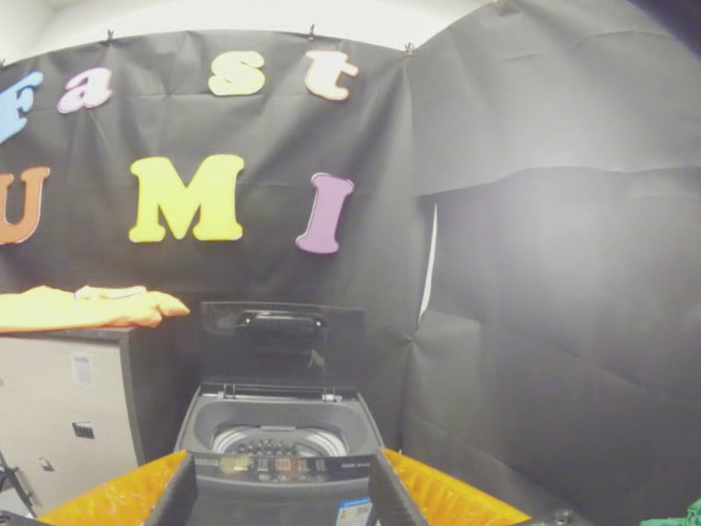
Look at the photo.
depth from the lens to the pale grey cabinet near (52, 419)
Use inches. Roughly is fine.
About 15 inches.
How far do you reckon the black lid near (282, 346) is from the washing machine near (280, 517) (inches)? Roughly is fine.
Close to 18 inches.
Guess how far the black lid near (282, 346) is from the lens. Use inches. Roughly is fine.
30 inches, roughly.
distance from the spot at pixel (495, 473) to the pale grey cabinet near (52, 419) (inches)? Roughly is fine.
Around 41 inches, point to point.
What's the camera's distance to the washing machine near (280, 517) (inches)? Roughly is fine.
The depth is 15 inches.
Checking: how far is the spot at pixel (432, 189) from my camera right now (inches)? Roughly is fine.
41 inches or so.
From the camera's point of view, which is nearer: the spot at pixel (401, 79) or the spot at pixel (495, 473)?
It's the spot at pixel (495, 473).
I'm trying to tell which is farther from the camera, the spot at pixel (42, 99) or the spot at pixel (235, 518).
The spot at pixel (42, 99) is the more distant one.
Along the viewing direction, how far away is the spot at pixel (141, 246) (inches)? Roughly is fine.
Roughly 40 inches.
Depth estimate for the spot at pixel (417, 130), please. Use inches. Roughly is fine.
Roughly 44 inches.
